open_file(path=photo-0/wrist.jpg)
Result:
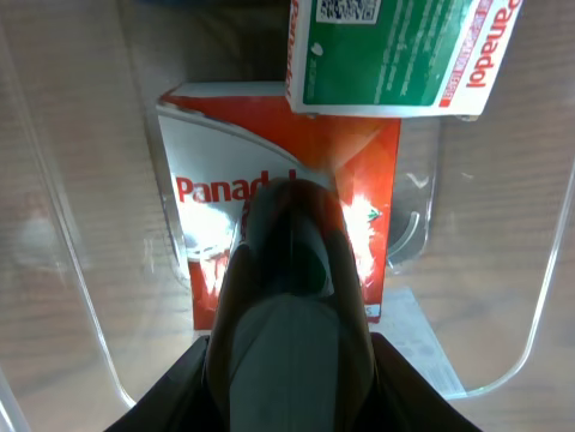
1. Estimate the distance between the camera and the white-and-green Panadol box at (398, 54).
96 millimetres
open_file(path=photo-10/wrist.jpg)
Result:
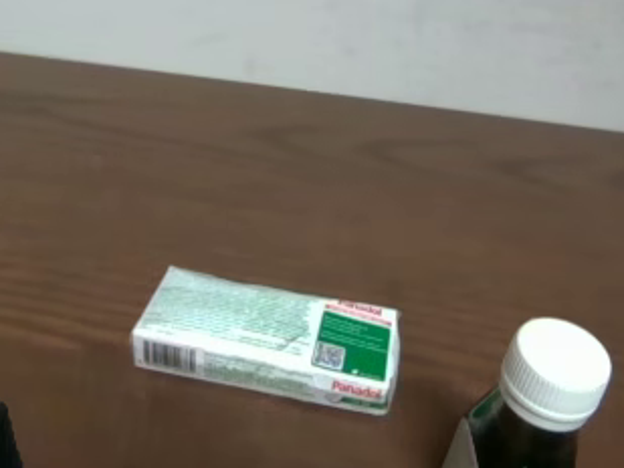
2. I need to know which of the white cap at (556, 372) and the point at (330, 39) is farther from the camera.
The point at (330, 39)
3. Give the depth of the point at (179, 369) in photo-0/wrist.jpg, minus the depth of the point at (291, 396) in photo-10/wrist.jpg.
-241 millimetres
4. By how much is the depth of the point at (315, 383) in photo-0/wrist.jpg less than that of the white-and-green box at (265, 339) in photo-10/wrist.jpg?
243 millimetres
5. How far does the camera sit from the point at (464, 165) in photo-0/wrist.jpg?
163 millimetres
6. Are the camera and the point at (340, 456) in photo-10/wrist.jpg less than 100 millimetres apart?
No
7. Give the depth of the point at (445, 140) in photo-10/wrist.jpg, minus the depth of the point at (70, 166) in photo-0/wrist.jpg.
417 millimetres
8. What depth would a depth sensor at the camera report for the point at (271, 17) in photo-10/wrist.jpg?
580 millimetres
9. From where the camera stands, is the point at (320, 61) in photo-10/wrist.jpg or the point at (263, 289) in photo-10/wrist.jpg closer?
The point at (263, 289) in photo-10/wrist.jpg
